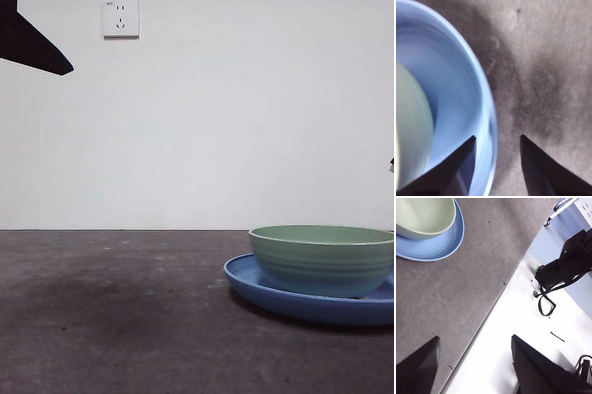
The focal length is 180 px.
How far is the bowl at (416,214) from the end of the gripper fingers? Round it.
Approximately 31 centimeters
